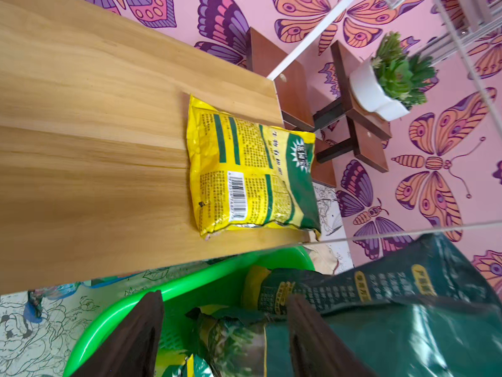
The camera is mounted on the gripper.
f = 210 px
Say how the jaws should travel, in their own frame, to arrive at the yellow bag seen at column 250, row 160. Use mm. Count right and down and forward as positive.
[21, -24, 108]
